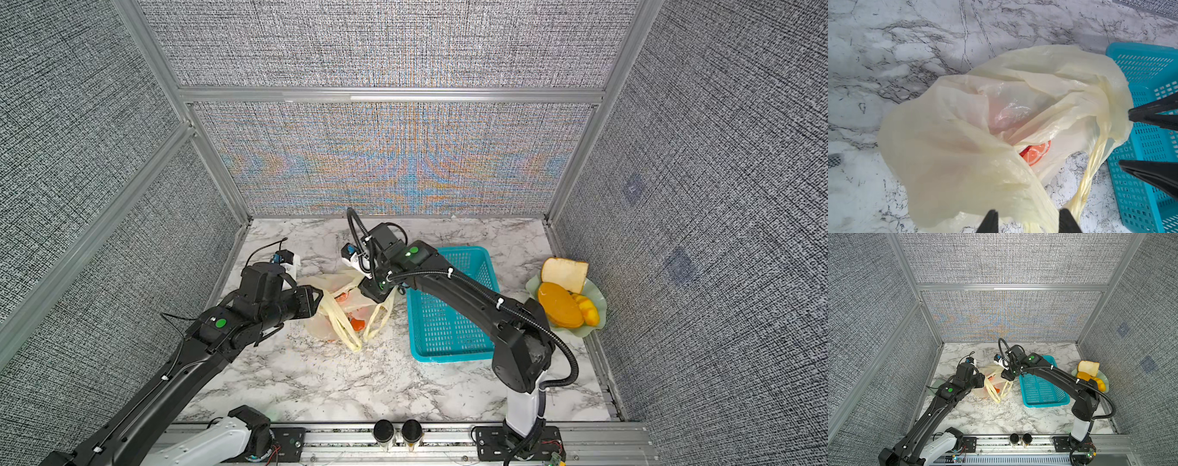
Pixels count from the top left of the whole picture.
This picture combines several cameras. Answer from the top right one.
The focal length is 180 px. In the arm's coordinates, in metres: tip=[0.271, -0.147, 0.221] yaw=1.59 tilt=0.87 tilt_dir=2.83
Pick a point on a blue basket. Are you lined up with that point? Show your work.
Blue basket: at (1155, 216)
Where the gripper would land, going straight down: (977, 195)
Offset right in the picture ≈ 0.232 m
Offset up in the picture ≈ -0.026 m
Picture right, in the arm's axes = (cos(yaw), sin(yaw)) = (cos(1.59), sin(1.59)) = (-0.019, 1.000)
Picture up, in the arm's axes = (-sin(yaw), cos(yaw)) = (-1.000, -0.019)
Move = offset right * picture right + offset up * picture up = 0.232 * (-0.019, 1.000) + (-0.026) * (-1.000, -0.019) = (0.022, 0.232) m
New position = tip + move = (0.271, -0.147) + (0.022, 0.232) = (0.293, 0.085) m
Distance to move = sqrt(0.022^2 + 0.232^2) = 0.233 m
Lined up (within 0.02 m)? 0.233 >= 0.02, so no
